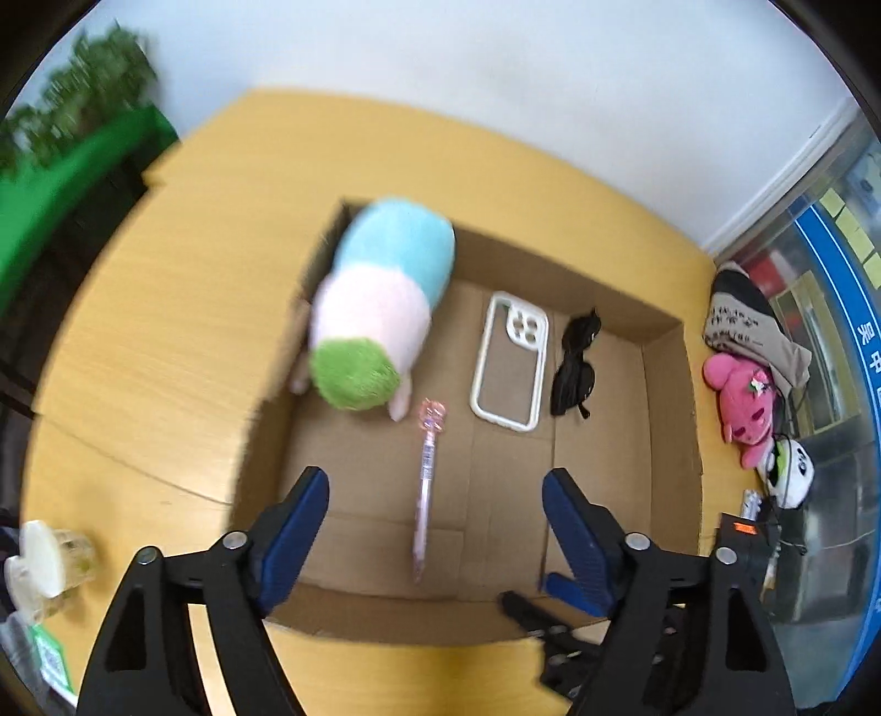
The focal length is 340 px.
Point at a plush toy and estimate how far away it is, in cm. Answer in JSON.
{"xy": [384, 287], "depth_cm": 23.1}
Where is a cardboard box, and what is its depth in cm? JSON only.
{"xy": [634, 458], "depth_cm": 36.5}
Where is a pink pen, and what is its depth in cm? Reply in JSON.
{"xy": [433, 411], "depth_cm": 31.3}
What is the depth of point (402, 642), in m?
0.168
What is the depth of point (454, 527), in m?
0.280
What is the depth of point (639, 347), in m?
0.438
